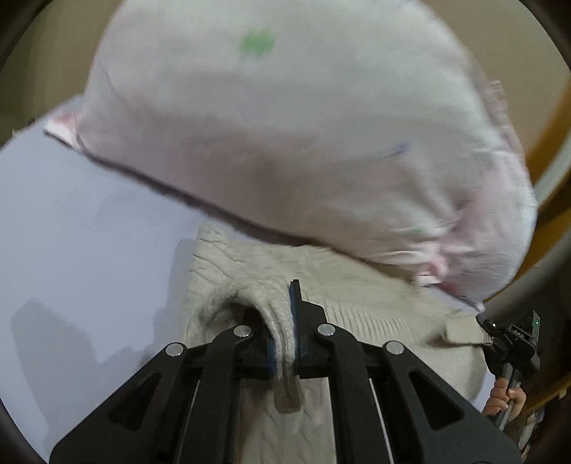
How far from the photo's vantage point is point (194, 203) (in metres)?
0.189

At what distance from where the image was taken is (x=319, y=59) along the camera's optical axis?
120mm

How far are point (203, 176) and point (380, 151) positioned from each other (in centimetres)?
14.9

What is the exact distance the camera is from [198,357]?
2.70 inches

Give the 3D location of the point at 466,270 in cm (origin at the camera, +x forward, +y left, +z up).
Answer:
(32.6, -37.4, -7.5)

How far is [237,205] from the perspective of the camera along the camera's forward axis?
194 millimetres

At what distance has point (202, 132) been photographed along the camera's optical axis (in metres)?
0.143

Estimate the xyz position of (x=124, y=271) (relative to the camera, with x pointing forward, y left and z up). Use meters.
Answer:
(0.123, 0.110, -0.027)

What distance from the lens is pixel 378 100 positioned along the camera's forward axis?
0.139 metres

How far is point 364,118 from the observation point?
148 millimetres

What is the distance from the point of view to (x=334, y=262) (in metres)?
0.240

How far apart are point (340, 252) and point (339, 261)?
0.013 metres

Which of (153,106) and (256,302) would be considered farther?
(153,106)

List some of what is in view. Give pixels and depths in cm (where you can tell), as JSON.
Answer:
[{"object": "big pillow", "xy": [286, 125], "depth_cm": 14.4}, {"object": "sweater", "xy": [357, 296]}]

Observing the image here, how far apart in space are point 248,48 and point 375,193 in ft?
0.531

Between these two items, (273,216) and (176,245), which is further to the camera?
(273,216)

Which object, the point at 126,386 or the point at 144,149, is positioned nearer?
the point at 126,386

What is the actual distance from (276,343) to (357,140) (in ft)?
0.507
